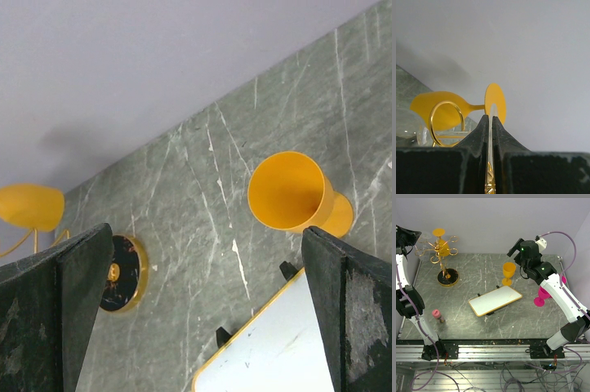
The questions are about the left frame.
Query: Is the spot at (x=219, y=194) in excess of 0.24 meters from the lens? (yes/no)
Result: Yes
